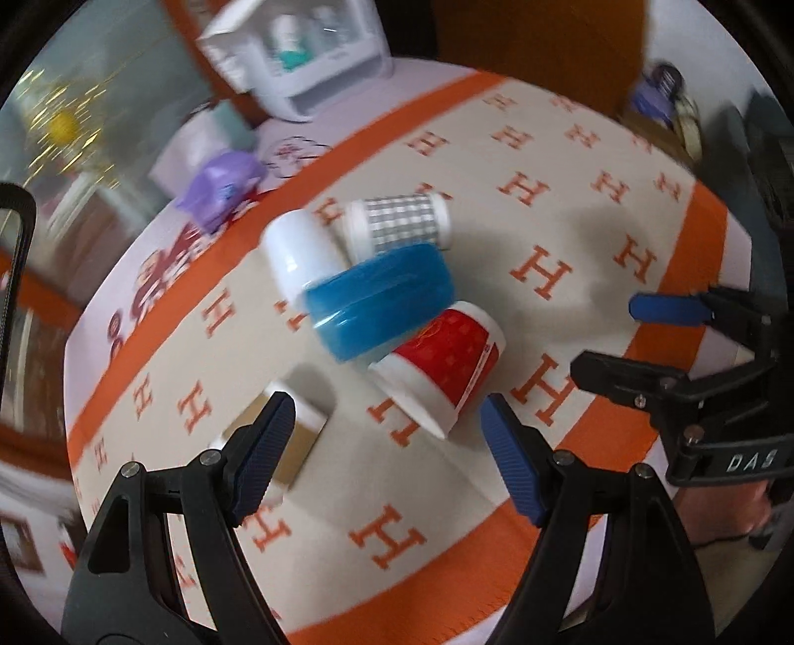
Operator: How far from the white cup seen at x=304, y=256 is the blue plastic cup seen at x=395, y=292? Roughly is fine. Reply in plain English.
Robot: Close to 0.10m.
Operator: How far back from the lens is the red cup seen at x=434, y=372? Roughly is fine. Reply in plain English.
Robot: Estimated at 0.18m.
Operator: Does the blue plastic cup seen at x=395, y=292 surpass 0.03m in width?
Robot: Yes.
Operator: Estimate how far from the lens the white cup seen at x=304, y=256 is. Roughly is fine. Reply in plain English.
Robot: Its depth is about 0.27m.
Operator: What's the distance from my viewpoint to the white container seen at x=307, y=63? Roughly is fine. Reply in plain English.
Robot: It's about 0.39m away.
